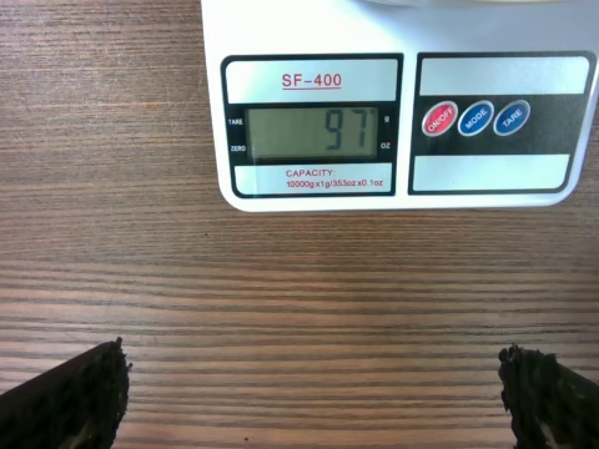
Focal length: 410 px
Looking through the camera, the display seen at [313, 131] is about 160 mm away.
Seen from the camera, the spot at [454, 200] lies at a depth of 168 mm.
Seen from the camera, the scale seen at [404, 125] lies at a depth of 158 mm.
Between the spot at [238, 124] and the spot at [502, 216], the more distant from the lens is the spot at [502, 216].
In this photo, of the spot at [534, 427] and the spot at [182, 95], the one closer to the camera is the spot at [534, 427].
